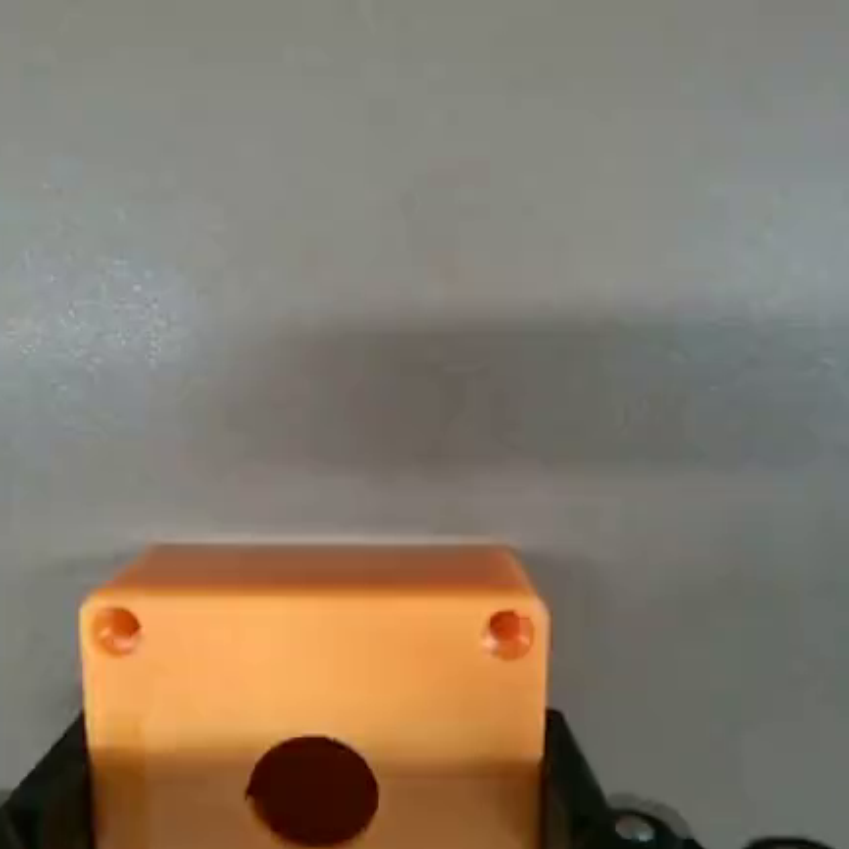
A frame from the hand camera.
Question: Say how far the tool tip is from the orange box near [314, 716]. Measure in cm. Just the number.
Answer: 3.7

